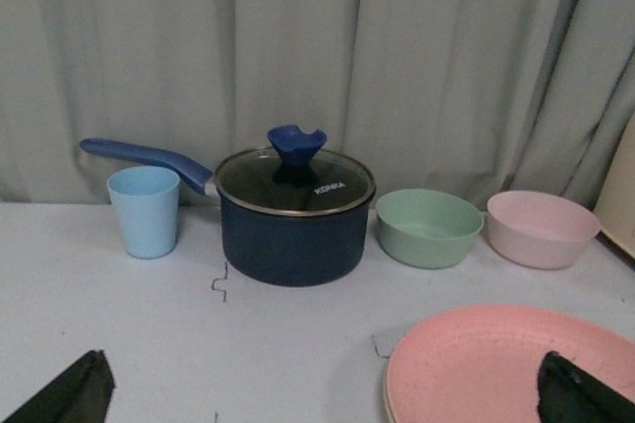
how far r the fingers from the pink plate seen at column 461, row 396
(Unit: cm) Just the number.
36.4
